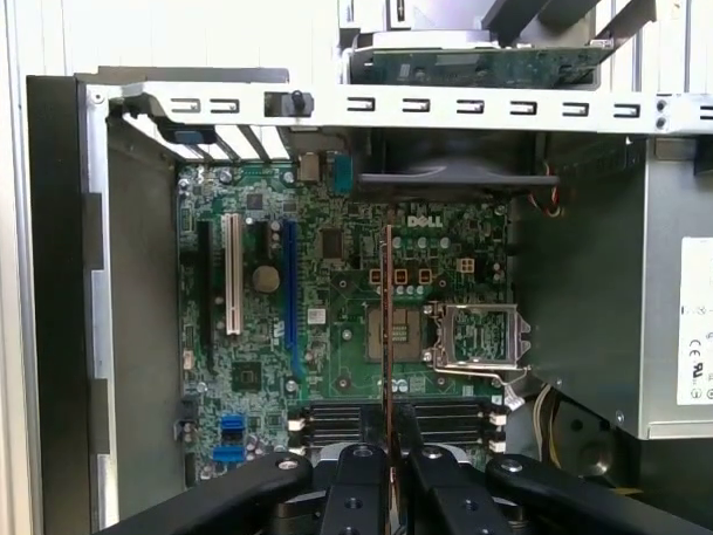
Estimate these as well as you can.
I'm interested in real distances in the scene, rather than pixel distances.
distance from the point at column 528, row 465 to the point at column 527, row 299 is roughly two hundred forty-three millimetres
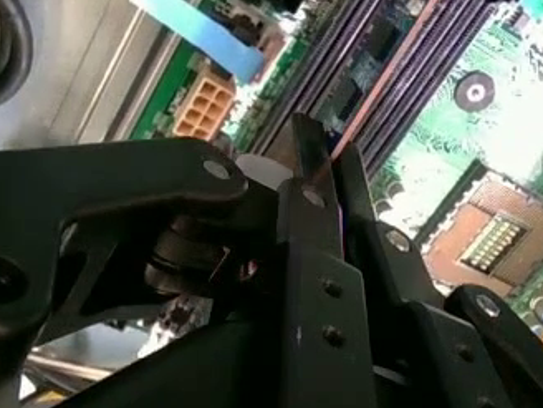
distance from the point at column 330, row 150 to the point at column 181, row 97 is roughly fifty-six millimetres
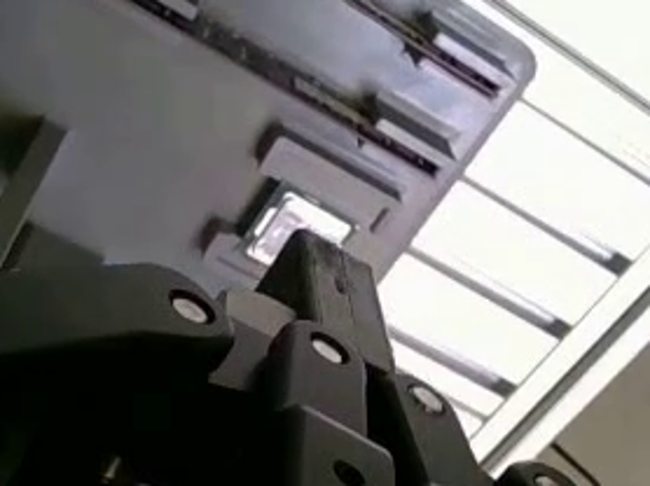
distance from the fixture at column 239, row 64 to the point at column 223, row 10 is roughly twenty millimetres
